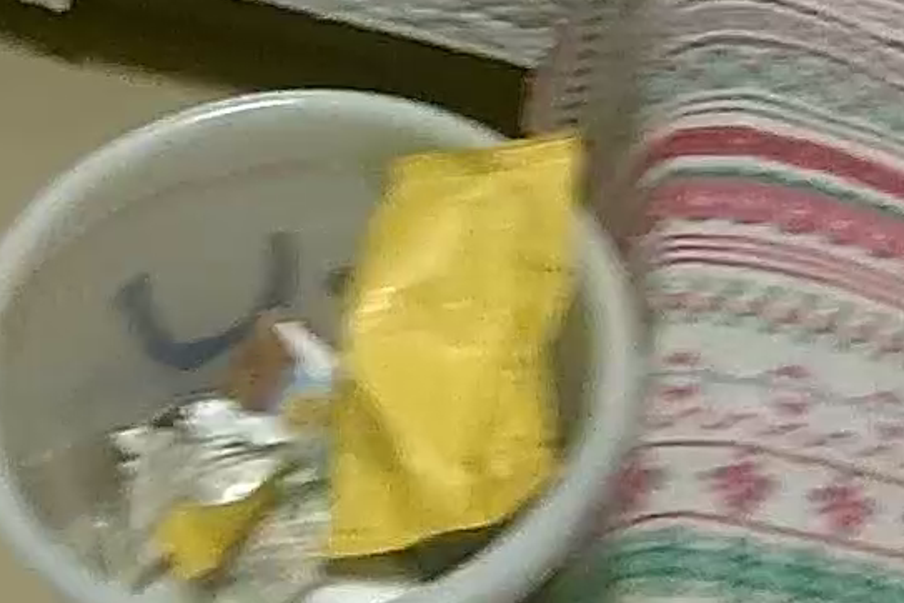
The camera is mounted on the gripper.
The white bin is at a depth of 0.338 m.
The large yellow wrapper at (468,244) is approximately 0.056 m in width.
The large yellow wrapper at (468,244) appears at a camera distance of 0.285 m.
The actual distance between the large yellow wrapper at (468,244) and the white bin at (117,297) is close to 0.129 m.
